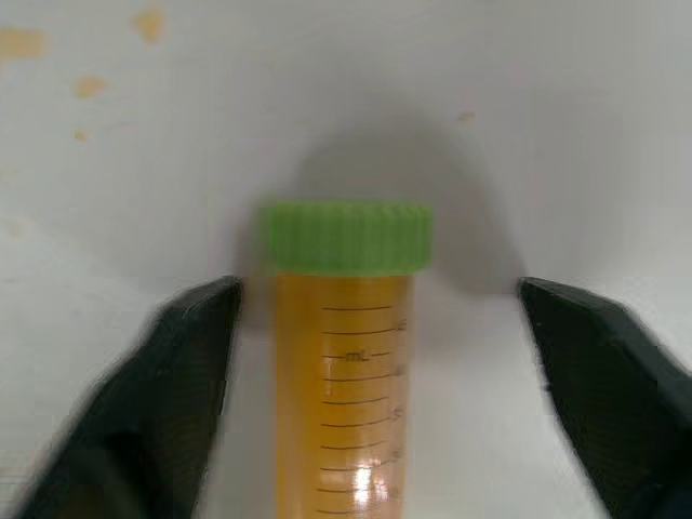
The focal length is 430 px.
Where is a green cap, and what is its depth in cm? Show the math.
Location: (318, 238)
Edges: (268, 239), (430, 239)
Size in the image = 430 - 268 = 162 px
Real size: about 3.3 cm
Depth = focal length * real size / size in the image = 430 * 3.3 / 162 = 8.8 cm
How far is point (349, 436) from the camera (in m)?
0.087
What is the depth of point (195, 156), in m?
0.097
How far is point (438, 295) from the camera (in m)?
0.100
